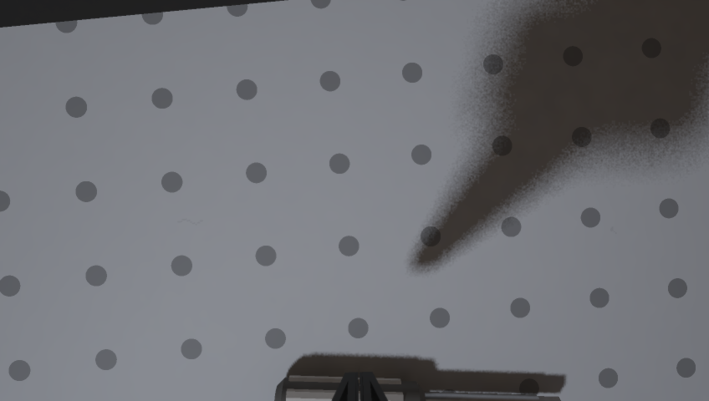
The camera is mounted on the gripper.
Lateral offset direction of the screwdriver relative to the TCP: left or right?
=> Right.
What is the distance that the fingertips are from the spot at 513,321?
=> 0.087m.
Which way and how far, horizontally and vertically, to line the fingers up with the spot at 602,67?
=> 0.112m to the right, 0.119m up.
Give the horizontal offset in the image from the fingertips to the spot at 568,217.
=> 0.097m to the right.
